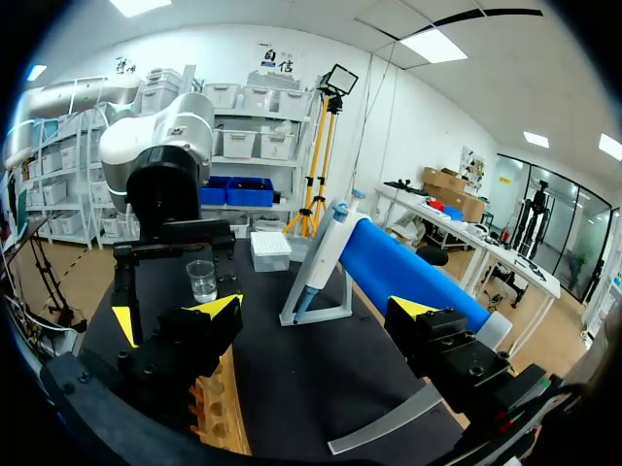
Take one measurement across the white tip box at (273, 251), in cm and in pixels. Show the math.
True size: about 11.0 cm
Edge pixels: (251, 251), (291, 251)
Size in pixels = 291 - 251 = 40 px
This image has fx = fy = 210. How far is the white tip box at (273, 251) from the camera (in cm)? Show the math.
Distance = focal length * true size / size in pixels = 210 * 11.0 / 40 = 57.8 cm
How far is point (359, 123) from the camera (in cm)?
232.5
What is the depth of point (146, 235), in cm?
15.1
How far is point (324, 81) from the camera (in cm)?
132.8
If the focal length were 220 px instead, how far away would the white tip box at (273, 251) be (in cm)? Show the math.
Distance = focal length * true size / size in pixels = 220 * 11.0 / 40 = 60.5 cm
